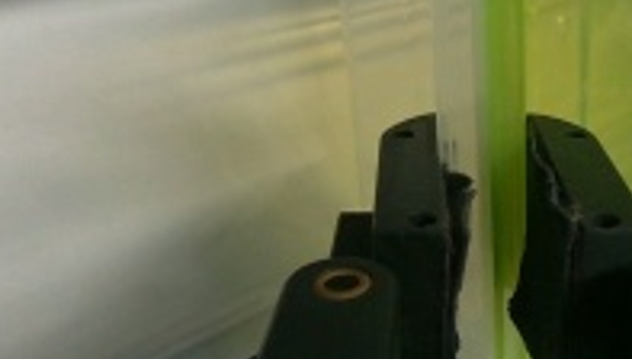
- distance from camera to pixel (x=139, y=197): 0.136 metres
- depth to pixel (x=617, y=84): 0.165 metres
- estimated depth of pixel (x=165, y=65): 0.152 metres
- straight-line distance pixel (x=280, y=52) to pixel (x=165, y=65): 0.027 metres
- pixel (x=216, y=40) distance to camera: 0.160 metres
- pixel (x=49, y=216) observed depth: 0.130 metres
